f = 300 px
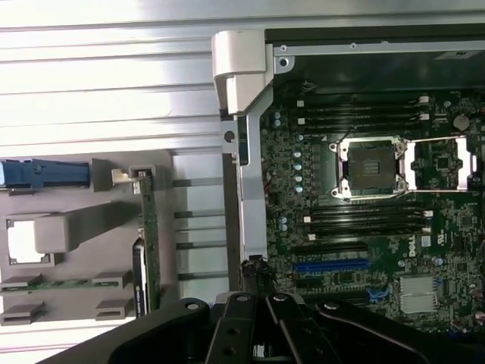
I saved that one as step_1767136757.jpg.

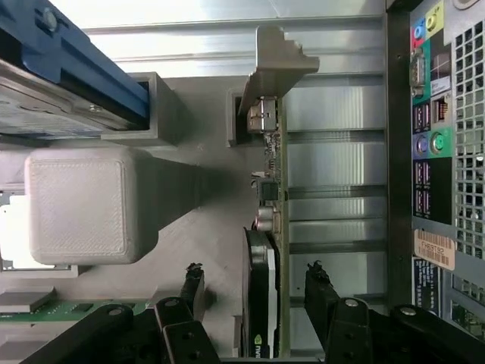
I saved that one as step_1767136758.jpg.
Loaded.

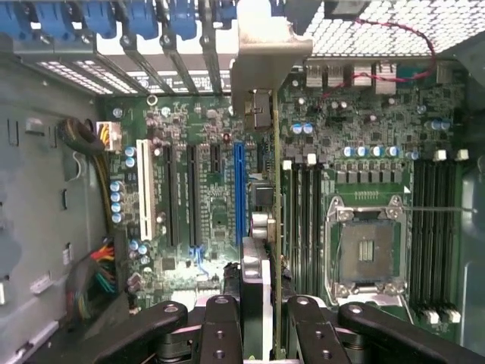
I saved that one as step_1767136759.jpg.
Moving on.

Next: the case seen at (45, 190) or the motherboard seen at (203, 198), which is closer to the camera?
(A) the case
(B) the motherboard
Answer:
(A) the case
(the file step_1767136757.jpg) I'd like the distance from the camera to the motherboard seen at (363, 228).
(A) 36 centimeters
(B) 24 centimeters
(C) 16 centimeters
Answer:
(A) 36 centimeters
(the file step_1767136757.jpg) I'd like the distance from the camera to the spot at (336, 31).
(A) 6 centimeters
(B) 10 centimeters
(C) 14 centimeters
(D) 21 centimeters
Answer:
(D) 21 centimeters
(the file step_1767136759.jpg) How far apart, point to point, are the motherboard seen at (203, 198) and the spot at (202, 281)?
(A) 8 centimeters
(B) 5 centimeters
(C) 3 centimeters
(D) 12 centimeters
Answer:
(A) 8 centimeters
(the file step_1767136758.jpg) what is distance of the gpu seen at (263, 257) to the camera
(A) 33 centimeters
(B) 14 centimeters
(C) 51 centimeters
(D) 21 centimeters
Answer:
(B) 14 centimeters
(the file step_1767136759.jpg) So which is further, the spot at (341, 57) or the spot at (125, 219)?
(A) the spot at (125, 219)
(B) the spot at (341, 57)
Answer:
(A) the spot at (125, 219)
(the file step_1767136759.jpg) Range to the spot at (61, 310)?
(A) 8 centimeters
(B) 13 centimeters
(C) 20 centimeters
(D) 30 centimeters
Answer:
(C) 20 centimeters
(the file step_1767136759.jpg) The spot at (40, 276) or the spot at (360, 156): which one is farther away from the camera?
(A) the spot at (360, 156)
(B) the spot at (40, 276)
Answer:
(A) the spot at (360, 156)
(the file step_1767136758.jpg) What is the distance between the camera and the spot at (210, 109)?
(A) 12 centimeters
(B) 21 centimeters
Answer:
(B) 21 centimeters
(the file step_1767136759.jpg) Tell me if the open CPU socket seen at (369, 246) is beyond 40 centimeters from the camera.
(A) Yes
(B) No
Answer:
(B) No
